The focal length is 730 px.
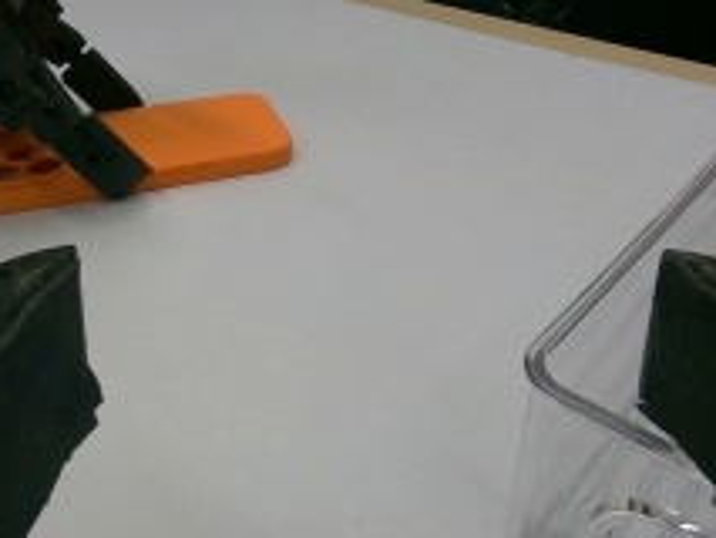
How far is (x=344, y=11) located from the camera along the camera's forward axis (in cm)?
55.5

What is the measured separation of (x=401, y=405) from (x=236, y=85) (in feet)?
0.89

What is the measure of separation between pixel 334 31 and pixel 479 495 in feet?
1.29

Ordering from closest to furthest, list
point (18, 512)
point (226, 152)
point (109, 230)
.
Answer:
point (18, 512), point (109, 230), point (226, 152)

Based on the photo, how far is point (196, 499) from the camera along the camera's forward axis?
198mm

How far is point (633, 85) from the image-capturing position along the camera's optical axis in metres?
0.44

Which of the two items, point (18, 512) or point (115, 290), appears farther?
point (115, 290)

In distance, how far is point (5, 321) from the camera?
0.07 m

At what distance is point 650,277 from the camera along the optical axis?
180 mm

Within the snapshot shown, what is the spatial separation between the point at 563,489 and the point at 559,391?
0.03 m

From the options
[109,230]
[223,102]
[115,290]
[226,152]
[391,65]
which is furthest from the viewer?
[391,65]

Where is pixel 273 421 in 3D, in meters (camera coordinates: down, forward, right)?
(0.046, 0.222, -0.026)

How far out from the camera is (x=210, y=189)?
0.33m

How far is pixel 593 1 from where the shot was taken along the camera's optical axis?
1966 millimetres

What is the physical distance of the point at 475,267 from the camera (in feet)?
0.94

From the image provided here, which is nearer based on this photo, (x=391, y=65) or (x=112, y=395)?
(x=112, y=395)

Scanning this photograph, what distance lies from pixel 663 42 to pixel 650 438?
6.105 feet

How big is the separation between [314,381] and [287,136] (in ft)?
0.52

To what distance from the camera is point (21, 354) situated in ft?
0.24

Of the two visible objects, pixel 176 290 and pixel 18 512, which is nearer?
pixel 18 512

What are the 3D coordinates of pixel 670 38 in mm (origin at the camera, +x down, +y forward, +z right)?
(-539, 1739, 725)

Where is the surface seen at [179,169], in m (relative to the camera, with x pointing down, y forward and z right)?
(-0.046, 0.332, -0.083)

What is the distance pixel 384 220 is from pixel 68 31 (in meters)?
0.19
